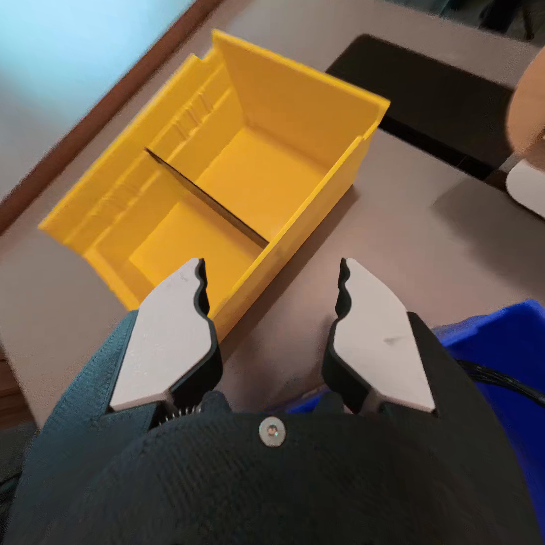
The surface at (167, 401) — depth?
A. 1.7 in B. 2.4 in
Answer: B
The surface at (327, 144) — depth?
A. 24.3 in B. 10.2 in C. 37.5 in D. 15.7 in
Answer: B
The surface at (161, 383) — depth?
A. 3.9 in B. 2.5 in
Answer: B
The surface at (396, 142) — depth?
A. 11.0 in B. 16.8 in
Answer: A
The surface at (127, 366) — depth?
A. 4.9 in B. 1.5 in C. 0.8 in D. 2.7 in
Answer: D
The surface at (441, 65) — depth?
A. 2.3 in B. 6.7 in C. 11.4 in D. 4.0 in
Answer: C
